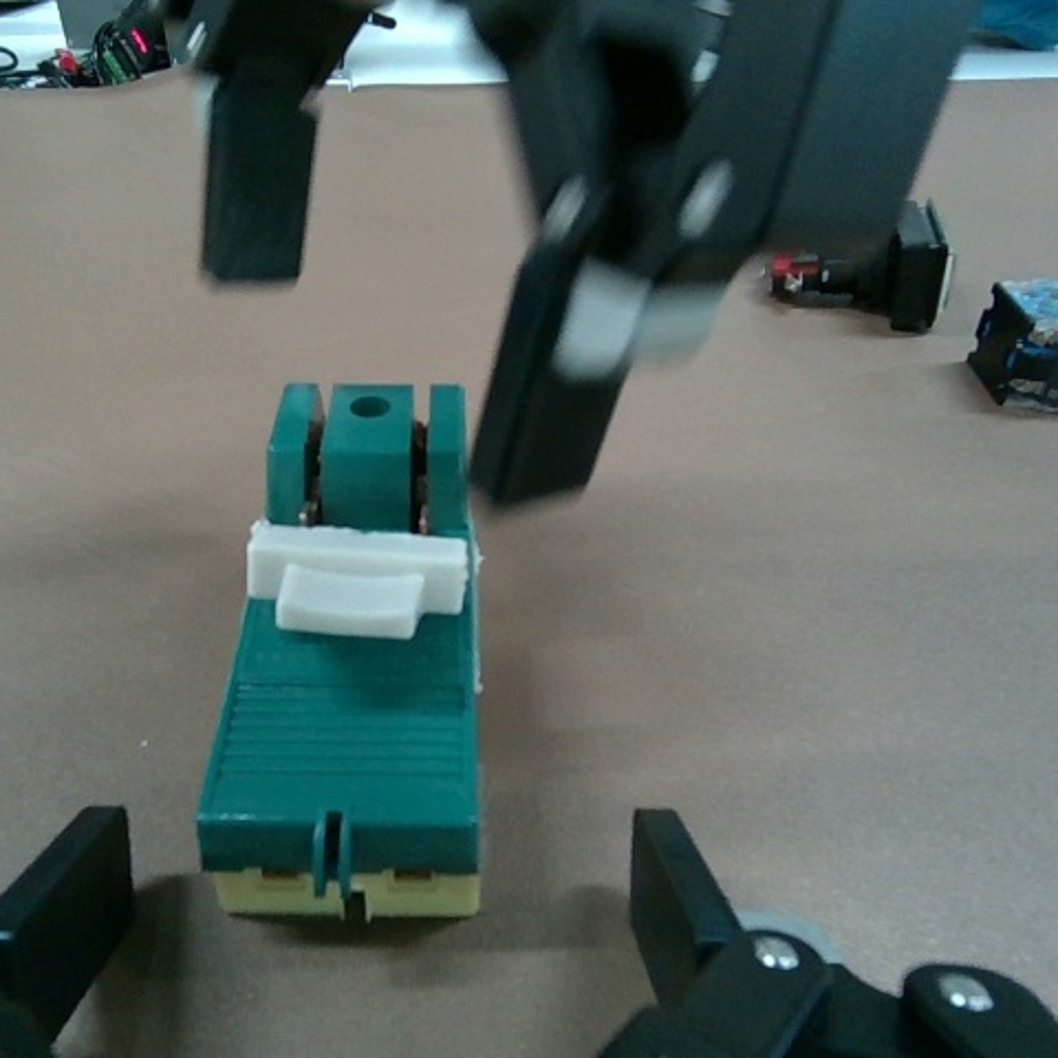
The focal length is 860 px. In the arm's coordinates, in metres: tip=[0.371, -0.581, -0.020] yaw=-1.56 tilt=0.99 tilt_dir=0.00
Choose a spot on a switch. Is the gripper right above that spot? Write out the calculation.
Switch: at (347, 717)
Where the gripper would land: (383, 861)
Gap right in the image ≈ -0.005 m
Gap up in the image ≈ 0.001 m
Image right, in the arm's axes = (cos(yaw), sin(yaw)) = (cos(-1.56), sin(-1.56)) = (0.011, -1.000)
Image up, in the arm's axes = (-sin(yaw), cos(yaw)) = (1.000, 0.011)
Move = gap right × image right + gap up × image up = -0.005 × (0.011, -1.000) + 0.001 × (1.000, 0.011) = (0.001, 0.005) m
New position = tip + move = (0.371, -0.581) + (0.001, 0.005) = (0.372, -0.576) m
Length of the move = √(0.001² + 0.005²) = 0.005 m
Lined up (within 0.02 m)? 0.005 < 0.02, so yes
